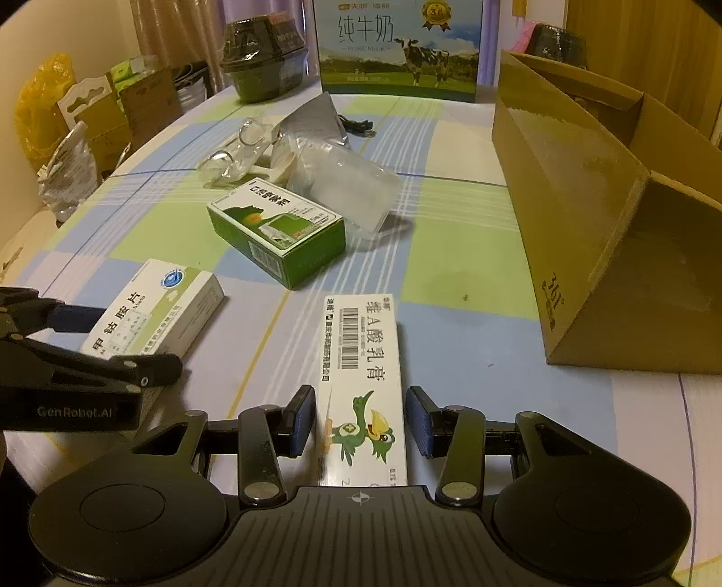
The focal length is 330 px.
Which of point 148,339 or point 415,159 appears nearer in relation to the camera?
point 148,339

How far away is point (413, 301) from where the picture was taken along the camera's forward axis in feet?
0.711

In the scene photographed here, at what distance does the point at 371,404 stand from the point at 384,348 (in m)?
0.027

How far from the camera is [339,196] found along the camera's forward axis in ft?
0.889

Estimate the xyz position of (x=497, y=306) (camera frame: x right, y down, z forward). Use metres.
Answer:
(0.092, -0.003, 0.211)

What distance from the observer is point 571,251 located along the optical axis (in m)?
0.153

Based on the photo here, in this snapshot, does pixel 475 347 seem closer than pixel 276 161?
Yes

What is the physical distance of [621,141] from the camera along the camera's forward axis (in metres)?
0.310

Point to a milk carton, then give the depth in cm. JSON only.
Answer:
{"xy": [397, 45], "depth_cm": 42.2}

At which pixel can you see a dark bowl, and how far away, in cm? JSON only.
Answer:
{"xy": [261, 54], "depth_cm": 43.8}

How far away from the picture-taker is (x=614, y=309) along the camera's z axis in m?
0.132

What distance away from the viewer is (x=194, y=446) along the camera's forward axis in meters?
0.069

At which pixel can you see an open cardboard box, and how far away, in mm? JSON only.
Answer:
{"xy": [587, 226], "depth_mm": 134}

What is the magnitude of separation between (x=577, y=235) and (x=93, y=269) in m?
0.401

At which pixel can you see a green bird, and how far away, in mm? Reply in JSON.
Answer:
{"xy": [351, 431], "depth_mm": 122}

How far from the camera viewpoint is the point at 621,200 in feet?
0.331

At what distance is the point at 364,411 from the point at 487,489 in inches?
2.78

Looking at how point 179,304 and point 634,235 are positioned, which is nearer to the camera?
point 634,235

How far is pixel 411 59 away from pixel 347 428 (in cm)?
56.2

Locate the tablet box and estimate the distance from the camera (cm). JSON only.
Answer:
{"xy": [153, 312], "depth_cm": 18.8}

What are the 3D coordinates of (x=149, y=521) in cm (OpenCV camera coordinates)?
(-3.6, 3.6, 4.1)

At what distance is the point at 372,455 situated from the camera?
0.378 feet
